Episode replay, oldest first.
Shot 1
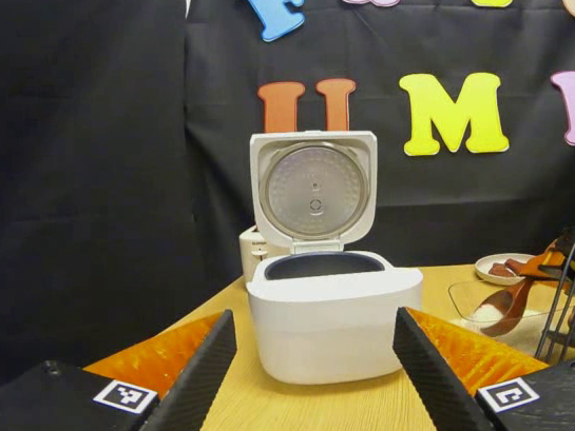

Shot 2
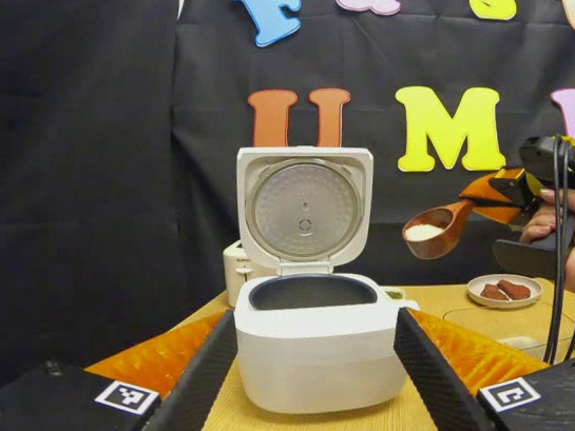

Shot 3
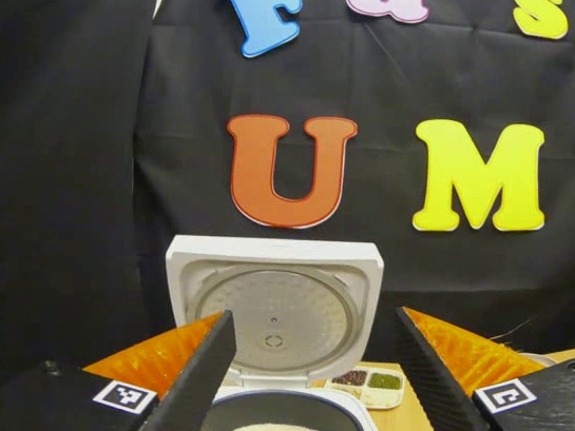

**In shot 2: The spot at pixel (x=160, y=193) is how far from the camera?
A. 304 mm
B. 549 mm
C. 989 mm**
C. 989 mm

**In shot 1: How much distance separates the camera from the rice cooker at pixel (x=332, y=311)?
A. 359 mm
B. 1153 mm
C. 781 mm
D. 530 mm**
A. 359 mm

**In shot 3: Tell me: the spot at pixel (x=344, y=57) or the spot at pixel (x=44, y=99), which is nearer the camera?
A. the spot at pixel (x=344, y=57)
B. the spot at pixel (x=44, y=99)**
B. the spot at pixel (x=44, y=99)

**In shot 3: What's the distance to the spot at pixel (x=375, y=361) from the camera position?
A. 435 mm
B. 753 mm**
B. 753 mm

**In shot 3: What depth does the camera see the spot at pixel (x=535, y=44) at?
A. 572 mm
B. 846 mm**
A. 572 mm

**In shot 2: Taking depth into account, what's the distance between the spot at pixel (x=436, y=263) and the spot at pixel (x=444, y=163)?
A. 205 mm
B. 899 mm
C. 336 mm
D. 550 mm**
C. 336 mm

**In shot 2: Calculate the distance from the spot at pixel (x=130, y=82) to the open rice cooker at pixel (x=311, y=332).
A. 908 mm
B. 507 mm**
A. 908 mm

